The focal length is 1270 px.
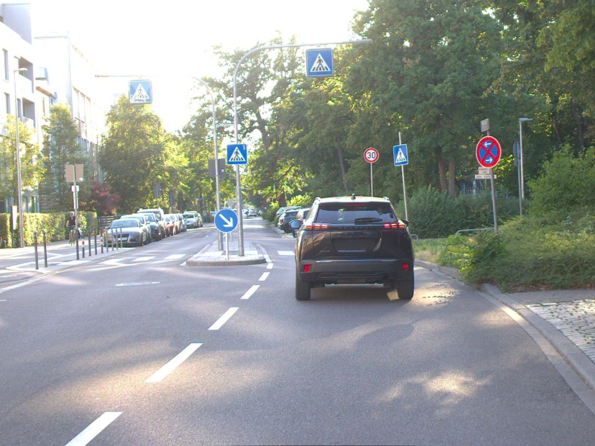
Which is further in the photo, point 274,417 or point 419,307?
point 419,307

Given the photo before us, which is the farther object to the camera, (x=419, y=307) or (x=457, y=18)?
(x=457, y=18)

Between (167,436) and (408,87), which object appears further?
(408,87)

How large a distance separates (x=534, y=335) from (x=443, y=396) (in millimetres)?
4424

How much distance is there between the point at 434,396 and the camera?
9.84 m

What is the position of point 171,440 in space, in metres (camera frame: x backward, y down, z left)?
(-8.08, 1.37, 0.79)

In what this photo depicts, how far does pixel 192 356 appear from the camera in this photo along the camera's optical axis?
12.3 metres

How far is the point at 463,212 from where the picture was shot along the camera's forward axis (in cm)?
5056

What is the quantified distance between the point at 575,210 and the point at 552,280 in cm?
953

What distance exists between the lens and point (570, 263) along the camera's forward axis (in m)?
20.0

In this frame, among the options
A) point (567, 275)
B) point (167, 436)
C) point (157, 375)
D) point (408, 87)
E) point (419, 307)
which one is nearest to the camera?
point (167, 436)

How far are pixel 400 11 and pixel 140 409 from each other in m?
43.3

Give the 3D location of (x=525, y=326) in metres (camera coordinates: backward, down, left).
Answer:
(-14.99, 1.21, -2.69)

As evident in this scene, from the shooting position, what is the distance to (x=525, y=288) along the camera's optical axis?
19.8m

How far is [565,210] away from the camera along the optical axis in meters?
28.9

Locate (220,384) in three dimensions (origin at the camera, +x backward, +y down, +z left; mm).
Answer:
(-10535, 1322, 632)

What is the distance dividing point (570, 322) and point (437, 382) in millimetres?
4668

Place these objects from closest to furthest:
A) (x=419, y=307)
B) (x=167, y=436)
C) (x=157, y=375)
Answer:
(x=167, y=436) < (x=157, y=375) < (x=419, y=307)

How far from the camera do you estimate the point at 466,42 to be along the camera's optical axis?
49425 mm

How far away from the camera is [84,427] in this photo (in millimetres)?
8521

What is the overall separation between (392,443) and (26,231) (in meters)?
57.9

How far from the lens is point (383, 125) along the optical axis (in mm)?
58166

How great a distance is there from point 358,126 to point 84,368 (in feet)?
187
